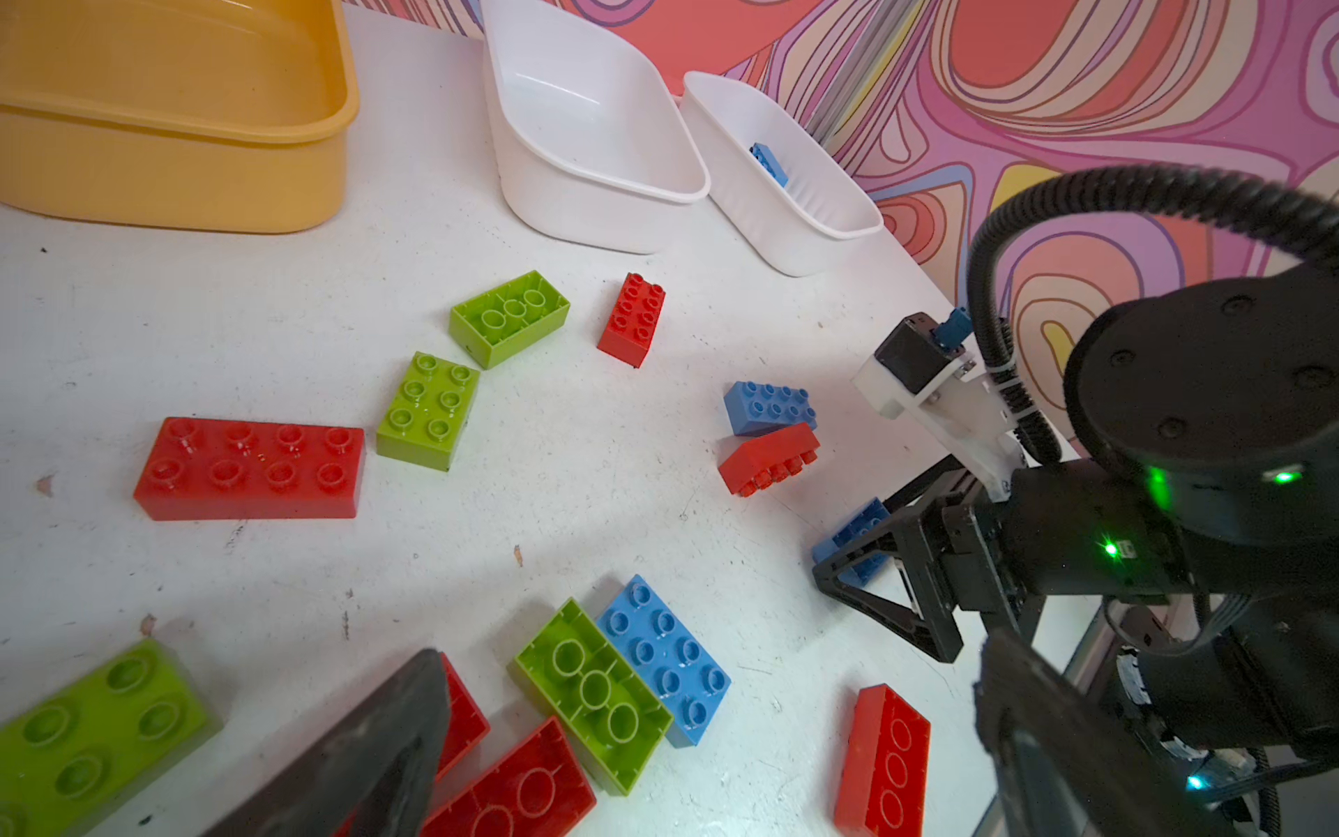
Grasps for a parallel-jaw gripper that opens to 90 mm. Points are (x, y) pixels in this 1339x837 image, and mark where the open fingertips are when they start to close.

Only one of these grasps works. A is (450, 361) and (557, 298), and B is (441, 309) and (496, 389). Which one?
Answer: A

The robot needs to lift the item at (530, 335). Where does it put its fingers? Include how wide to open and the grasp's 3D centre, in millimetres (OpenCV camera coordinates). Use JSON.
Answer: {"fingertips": [[462, 283], [561, 372]], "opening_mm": 80, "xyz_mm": [-99, -48, 287]}

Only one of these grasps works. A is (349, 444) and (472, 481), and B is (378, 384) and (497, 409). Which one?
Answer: B

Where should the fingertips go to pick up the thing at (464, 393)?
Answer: [[372, 399], [488, 431]]

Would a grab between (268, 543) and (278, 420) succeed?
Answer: Yes

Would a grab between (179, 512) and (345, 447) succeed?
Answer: No

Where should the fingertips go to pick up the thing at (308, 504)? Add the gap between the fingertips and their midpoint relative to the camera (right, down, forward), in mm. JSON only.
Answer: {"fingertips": [[253, 545], [285, 416]], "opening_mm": 55, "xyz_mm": [-165, 25, 192]}

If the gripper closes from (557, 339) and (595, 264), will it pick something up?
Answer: No

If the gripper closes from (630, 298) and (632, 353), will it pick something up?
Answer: No

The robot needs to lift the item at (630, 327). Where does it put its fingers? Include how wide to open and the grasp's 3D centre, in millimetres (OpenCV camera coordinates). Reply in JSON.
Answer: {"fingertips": [[597, 306], [663, 341]], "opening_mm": 52, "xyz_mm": [-30, -58, 336]}

